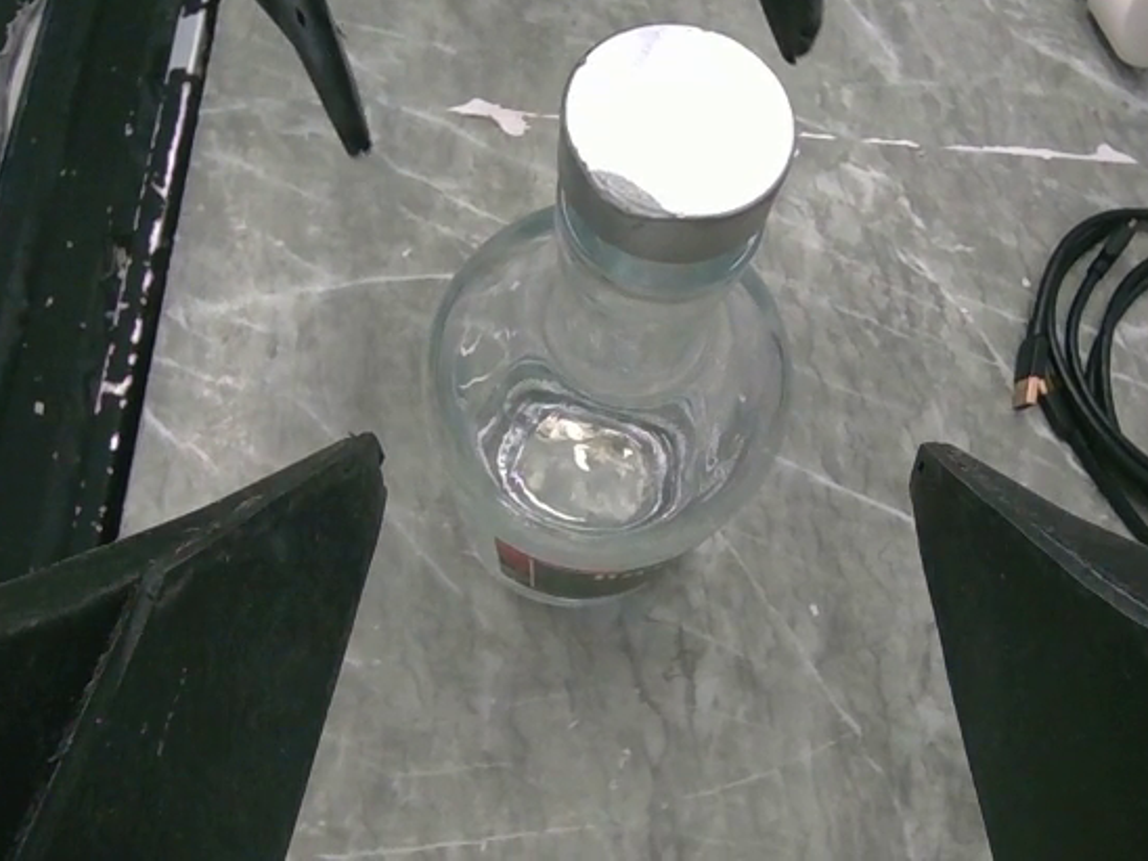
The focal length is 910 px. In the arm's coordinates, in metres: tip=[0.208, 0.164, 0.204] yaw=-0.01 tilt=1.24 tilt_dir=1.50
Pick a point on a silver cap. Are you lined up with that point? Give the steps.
Silver cap: pixel (675, 101)
Spot straight below the gripper: (613, 520)
Offset right in the image ≈ -0.001 m
Offset up in the image ≈ 0.042 m
Image right, in the arm's axes = (cos(yaw), sin(yaw)) = (cos(-0.01), sin(-0.01)) = (1.000, -0.010)
Image up, in the arm's axes = (-sin(yaw), cos(yaw)) = (0.010, 1.000)
Move = offset right × image right + offset up × image up = -0.001 × (1.000, -0.010) + 0.042 × (0.010, 1.000) = (-0.001, 0.042) m
Target = tip + move = (0.208, 0.164) + (-0.001, 0.042) = (0.207, 0.206) m
Distance to move = √((-0.001)² + 0.042²) = 0.042 m
Lined up (within 0.02 m)? 0.042 ≥ 0.02, so no
